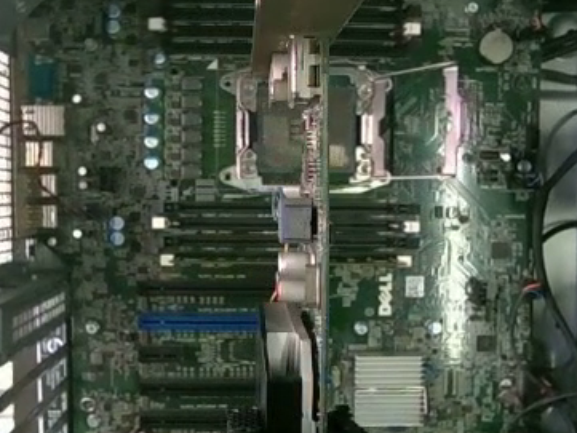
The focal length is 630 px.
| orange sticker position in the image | can't see any orange sticker |
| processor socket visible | yep |
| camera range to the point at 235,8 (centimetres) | 37.6 |
